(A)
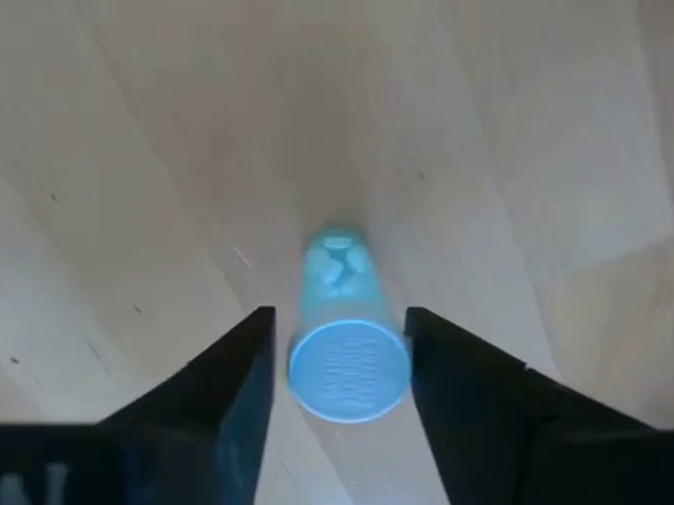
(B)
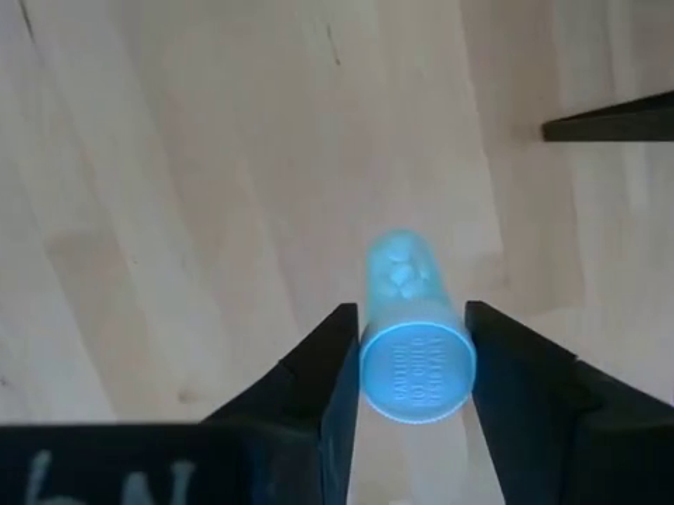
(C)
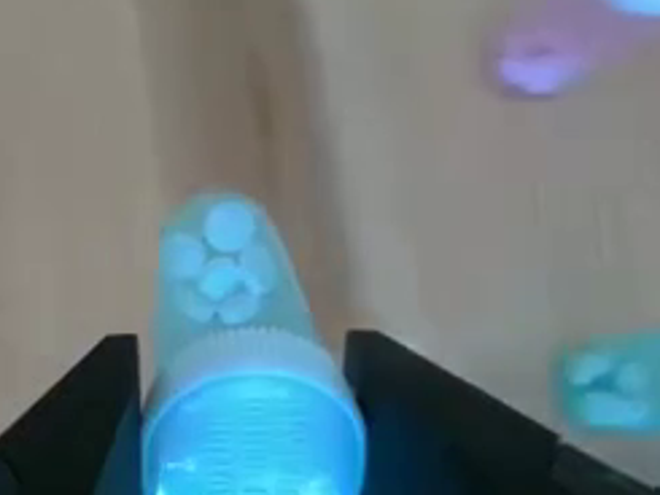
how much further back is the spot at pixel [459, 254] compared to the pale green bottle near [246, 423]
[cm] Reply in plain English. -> Roughly 14.2 cm.
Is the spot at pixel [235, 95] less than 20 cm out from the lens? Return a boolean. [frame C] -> false
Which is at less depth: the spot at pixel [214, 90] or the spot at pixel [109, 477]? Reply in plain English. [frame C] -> The spot at pixel [109, 477] is closest.
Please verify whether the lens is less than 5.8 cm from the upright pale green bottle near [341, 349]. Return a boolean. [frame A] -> false
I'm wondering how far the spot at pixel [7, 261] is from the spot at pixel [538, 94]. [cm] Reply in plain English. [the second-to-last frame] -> Looks like 35.2 cm.
